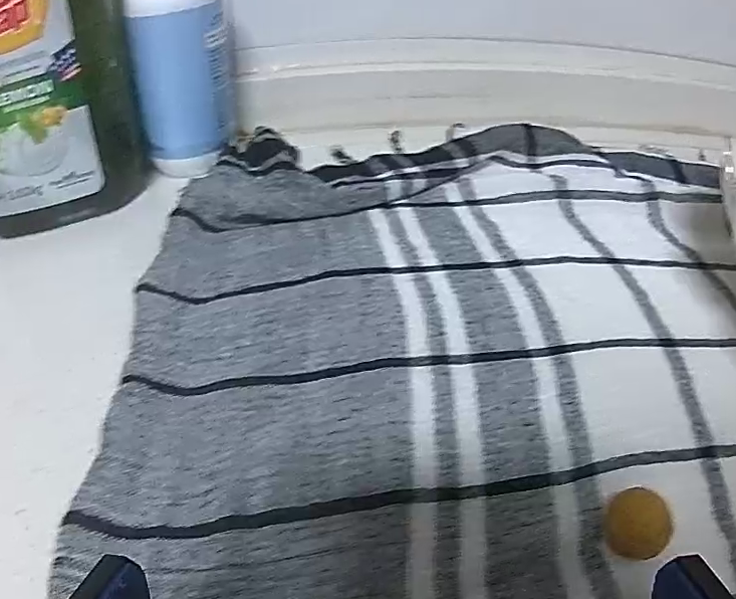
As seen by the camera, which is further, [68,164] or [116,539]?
[68,164]

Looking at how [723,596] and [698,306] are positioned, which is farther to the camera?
[698,306]

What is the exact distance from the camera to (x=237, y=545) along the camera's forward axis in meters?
0.178

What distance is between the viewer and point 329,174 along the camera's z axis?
35.3cm

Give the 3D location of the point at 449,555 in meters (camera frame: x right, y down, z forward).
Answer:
(0.024, 0.077, 0.175)

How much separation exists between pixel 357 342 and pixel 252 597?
0.117m

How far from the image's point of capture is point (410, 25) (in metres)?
0.410

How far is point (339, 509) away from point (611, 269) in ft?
0.614

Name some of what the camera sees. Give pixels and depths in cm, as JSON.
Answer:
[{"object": "dish soap bottle", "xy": [27, 44], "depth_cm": 27.3}, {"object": "striped cloth", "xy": [409, 406], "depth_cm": 22.4}, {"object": "small yellow fruit", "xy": [640, 522], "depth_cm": 16.3}]

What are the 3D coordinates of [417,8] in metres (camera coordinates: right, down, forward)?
(0.032, -0.207, 0.402)

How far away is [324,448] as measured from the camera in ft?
0.686

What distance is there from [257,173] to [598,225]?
19.4 cm

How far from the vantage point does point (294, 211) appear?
0.324 metres

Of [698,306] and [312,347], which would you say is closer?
[312,347]

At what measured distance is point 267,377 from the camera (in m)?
0.234

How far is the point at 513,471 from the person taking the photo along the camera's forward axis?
0.200 m

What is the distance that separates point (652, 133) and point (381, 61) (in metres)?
0.223

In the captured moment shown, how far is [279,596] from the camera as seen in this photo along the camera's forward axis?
165mm
